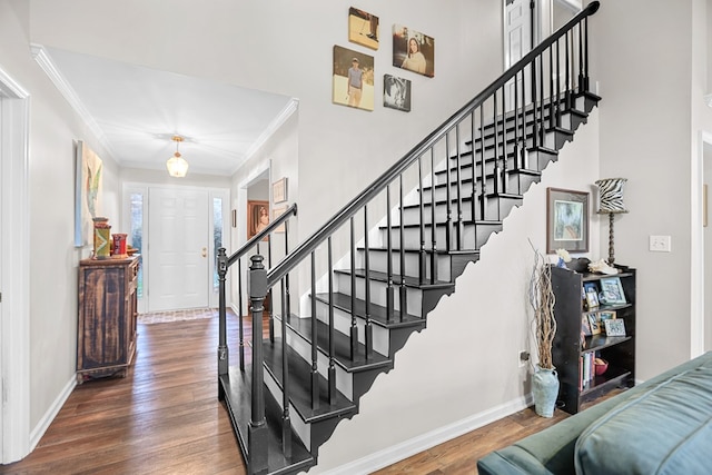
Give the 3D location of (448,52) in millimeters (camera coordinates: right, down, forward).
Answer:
(916, -1821, 3309)

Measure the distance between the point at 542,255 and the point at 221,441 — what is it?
8.37 ft

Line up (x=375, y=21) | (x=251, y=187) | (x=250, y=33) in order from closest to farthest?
1. (x=250, y=33)
2. (x=375, y=21)
3. (x=251, y=187)

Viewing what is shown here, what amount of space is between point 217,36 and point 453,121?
173cm

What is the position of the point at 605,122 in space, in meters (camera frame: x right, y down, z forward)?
(2.23, -1.02, 2.99)

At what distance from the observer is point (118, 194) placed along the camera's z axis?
16.0 feet

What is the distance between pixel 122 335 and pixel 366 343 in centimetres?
238

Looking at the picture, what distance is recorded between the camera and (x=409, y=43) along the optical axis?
3.05 m

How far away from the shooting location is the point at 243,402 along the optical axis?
2.13m

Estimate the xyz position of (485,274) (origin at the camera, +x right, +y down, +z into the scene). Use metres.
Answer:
(0.86, 0.24, 2.22)

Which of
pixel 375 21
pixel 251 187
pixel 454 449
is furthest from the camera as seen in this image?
pixel 251 187

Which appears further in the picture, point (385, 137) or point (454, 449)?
point (385, 137)

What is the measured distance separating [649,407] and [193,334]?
4.48m

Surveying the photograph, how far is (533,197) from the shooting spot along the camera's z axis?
2490 millimetres

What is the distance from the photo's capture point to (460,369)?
215 cm

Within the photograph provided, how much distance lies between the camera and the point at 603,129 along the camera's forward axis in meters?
3.00

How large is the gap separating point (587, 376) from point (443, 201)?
1.78 m

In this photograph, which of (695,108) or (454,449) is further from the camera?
(695,108)

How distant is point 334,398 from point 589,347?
2.07 metres

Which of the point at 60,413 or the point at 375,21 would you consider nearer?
the point at 60,413

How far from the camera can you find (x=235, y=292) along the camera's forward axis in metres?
5.57

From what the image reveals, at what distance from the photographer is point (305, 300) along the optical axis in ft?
8.79

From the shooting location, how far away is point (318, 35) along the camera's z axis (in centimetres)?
265
